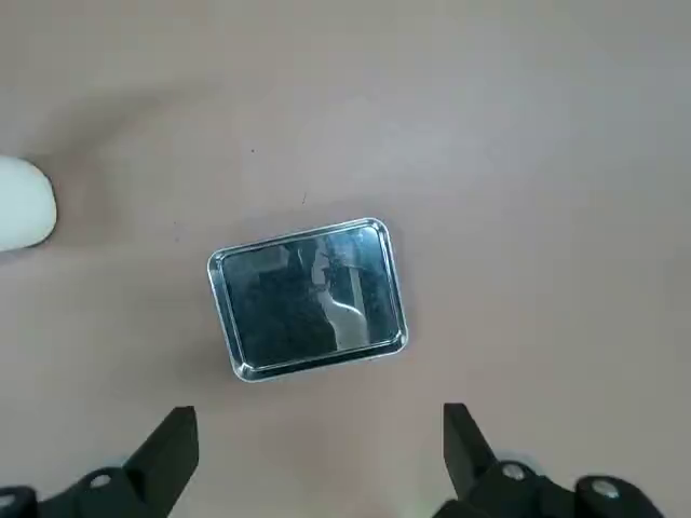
Input: check: width of the metal tray at (308, 299) < 39 centimeters? Answer yes or no.
Output: Yes.
